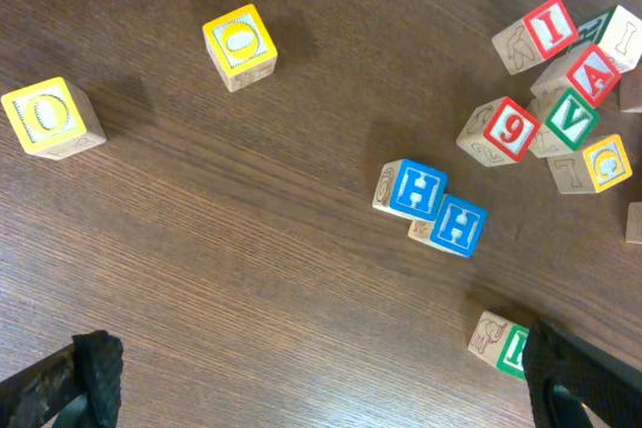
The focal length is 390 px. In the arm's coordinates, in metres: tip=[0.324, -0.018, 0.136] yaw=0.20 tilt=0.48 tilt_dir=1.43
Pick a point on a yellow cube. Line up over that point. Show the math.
Yellow cube: at (46, 107)
Spot straight below the gripper: (268, 268)
Offset right in the picture ~ -0.111 m
Offset up in the picture ~ 0.085 m
Picture right, in the arm's axes = (cos(yaw), sin(yaw)) = (cos(0.20), sin(0.20)) = (0.980, 0.199)
Picture up, in the arm's axes = (-sin(yaw), cos(yaw)) = (-0.199, 0.980)
Move = offset right * picture right + offset up * picture up = -0.111 * (0.980, 0.199) + 0.085 * (-0.199, 0.980) = (-0.126, 0.061) m
New position = tip + move = (0.324, -0.018) + (-0.126, 0.061) = (0.198, 0.043) m
Length of the move = sqrt((-0.126)**2 + 0.061**2) = 0.140 m
Lined up to begin with (within 0.02 m)? 0.140 >= 0.02, so no
